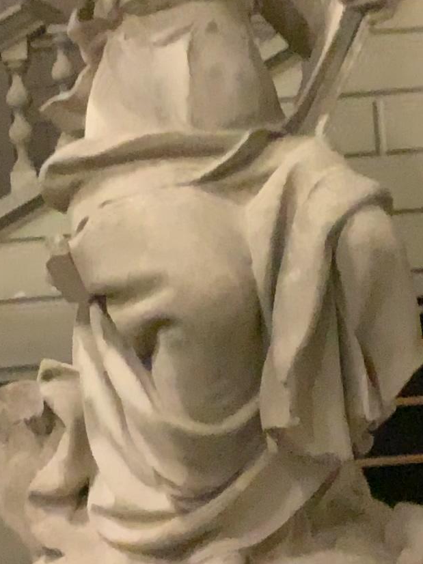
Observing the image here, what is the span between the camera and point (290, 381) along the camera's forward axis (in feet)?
10.4

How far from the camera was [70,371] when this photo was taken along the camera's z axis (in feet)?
12.3

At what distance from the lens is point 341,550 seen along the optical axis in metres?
3.56

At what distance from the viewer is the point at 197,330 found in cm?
314

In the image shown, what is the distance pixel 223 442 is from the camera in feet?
10.8

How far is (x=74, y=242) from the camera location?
11.2 ft

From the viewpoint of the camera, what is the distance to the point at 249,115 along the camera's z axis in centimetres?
368

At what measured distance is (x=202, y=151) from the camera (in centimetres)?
351

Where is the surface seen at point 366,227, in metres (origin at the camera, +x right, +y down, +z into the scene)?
(0.46, -0.16, 3.20)

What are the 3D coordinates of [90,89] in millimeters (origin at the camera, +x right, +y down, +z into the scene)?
(-409, -651, 3679)

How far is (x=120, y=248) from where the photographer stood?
3304mm
